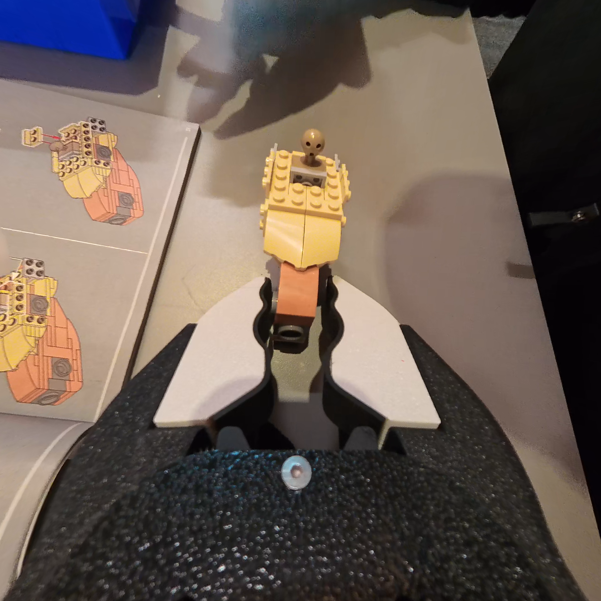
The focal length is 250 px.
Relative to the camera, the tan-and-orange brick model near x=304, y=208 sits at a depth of 0.108 meters.
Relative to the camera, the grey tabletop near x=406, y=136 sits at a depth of 0.195 meters.
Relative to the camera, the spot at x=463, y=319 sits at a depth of 0.163 meters.
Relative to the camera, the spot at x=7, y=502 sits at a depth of 0.081 meters.
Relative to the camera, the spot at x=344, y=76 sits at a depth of 0.200 meters.
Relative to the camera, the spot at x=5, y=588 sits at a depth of 0.076 meters.
